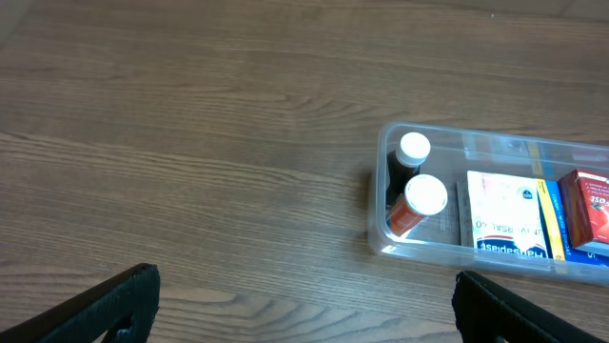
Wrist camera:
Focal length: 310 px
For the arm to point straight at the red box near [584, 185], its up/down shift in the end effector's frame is 9 cm down.
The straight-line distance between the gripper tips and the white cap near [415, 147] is 24 cm.
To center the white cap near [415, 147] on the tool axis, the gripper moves 11 cm right and 4 cm down.
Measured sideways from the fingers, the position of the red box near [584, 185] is 31 cm right.
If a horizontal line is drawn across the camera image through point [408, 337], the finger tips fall above it.
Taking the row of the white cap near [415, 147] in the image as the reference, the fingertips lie below it.
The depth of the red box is 34 cm.
